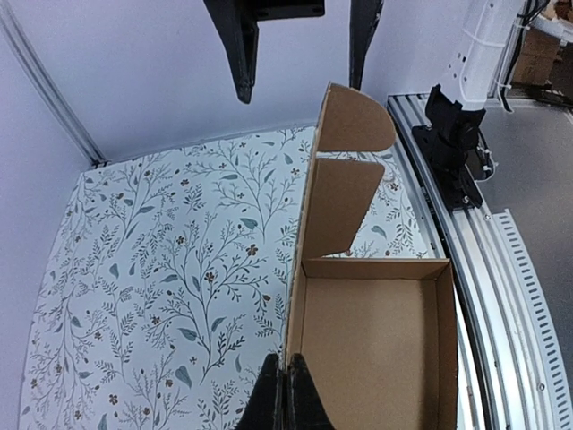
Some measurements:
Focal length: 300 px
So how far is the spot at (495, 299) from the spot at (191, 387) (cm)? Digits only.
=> 43.3
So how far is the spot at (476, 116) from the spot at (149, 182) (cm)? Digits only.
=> 59.2
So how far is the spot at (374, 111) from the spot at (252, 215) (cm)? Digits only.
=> 34.6
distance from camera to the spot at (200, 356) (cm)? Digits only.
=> 36.8
